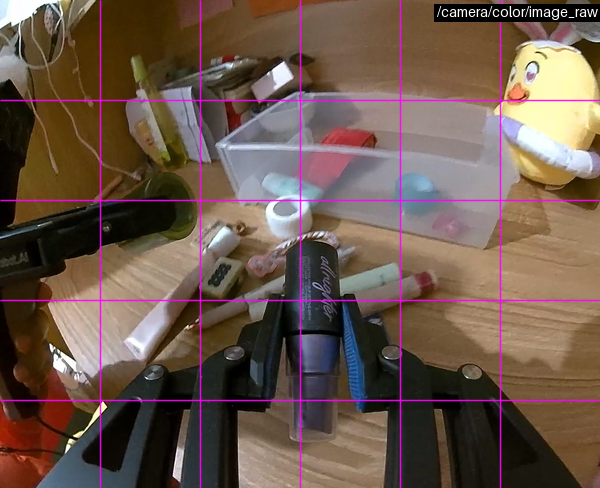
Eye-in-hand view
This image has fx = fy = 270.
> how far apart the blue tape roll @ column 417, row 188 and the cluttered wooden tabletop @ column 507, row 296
The distance is about 10.7 cm.
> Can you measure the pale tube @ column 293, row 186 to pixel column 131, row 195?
roughly 14.3 cm
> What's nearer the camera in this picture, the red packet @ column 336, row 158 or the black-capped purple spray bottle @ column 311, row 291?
The black-capped purple spray bottle, it seems.
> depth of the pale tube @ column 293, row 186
Its depth is about 23.9 cm.
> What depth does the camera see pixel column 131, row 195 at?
13.4 cm or so.
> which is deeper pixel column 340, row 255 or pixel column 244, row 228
The farther one is pixel column 244, row 228.
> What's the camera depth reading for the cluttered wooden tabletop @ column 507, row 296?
About 14.9 cm.
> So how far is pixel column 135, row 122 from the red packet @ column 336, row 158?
The distance is about 43.8 cm.
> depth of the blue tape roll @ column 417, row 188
That's 17.7 cm.
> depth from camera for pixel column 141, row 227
Approximately 11.4 cm.
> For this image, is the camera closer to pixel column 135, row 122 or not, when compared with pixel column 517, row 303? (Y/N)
N
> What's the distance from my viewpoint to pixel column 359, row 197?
Approximately 21.1 cm.
